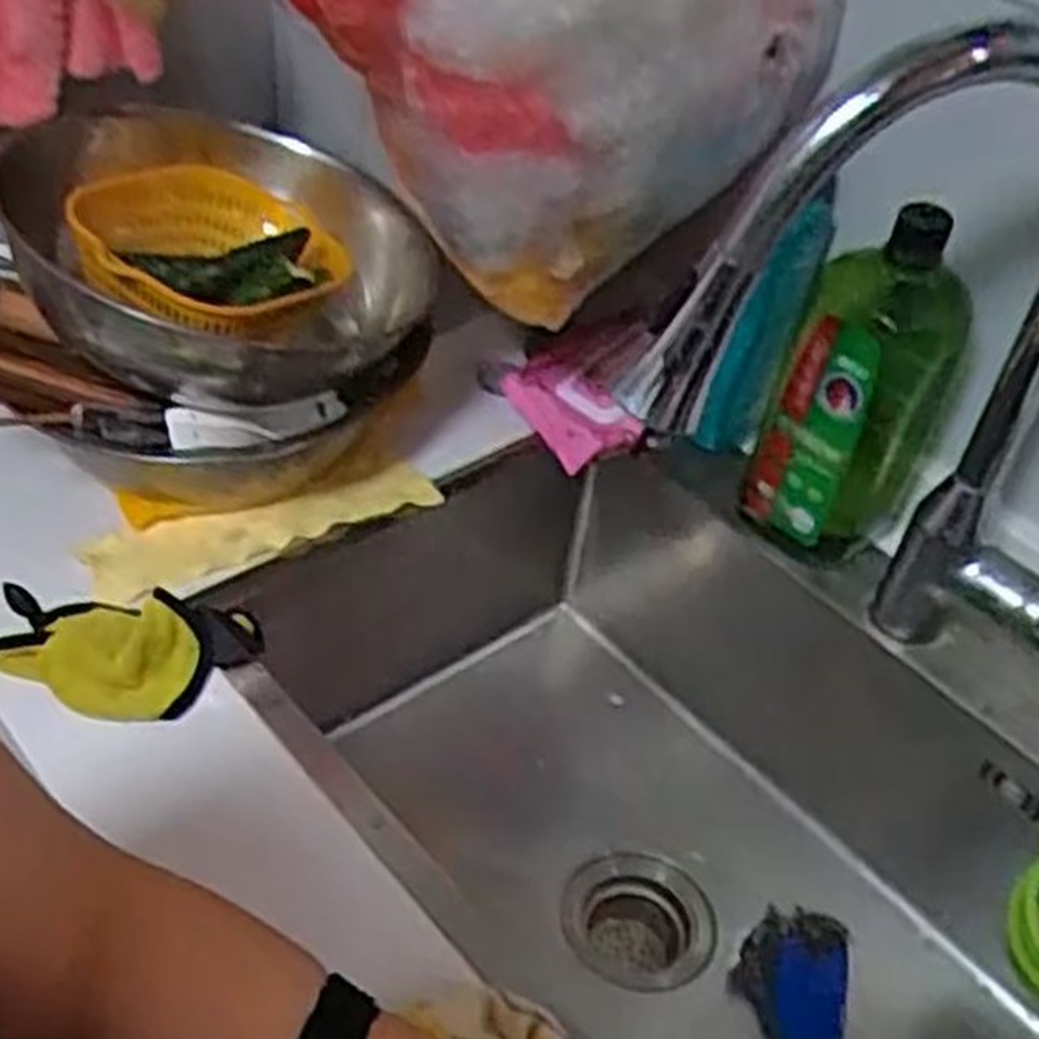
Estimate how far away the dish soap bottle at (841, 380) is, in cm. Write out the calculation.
Endpoints: (939, 207), (797, 551)
Physical size ≈ 24.2 cm
Apparent size = √((939 - 797)² + (551 - 207)²) = 372 px
Focal length ≈ 1250 px
Distance = focal length · physical size / apparent size = 1250 · 24.2 / 372 = 81.3 cm
